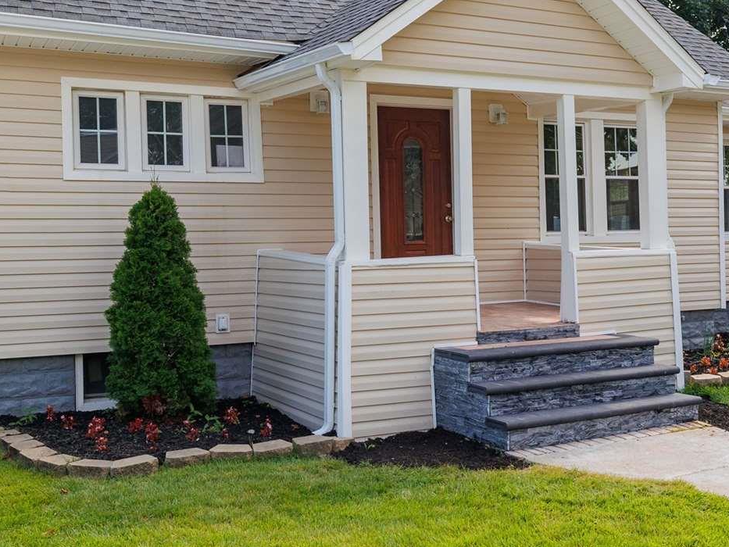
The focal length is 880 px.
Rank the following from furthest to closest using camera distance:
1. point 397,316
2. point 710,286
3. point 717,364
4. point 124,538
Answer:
1. point 710,286
2. point 717,364
3. point 397,316
4. point 124,538

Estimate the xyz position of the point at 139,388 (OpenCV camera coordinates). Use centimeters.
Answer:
(-183, 93, 734)

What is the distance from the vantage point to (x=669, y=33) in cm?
801

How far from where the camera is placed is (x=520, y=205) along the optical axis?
33.6 ft

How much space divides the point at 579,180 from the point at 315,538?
716 cm

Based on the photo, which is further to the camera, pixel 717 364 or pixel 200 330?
pixel 717 364

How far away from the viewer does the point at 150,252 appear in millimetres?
7313

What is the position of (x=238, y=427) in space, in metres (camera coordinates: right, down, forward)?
(-1.03, 1.26, 7.44)

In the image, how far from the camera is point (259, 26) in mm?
8520

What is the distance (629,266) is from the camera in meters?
8.23

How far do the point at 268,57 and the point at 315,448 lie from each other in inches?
149

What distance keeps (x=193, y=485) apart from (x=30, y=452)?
151 cm

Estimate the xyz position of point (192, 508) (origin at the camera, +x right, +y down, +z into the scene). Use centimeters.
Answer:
(-100, 137, 532)

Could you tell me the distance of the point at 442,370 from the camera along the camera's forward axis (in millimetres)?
7277

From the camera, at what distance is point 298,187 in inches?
349

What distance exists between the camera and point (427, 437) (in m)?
7.10

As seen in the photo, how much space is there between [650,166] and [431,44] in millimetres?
2660

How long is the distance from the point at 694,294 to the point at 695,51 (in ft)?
10.1

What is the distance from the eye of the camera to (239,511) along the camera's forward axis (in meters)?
5.26

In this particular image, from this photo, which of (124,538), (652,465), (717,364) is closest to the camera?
(124,538)

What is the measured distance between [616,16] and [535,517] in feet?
16.4

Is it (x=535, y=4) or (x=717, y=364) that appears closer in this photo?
(x=535, y=4)
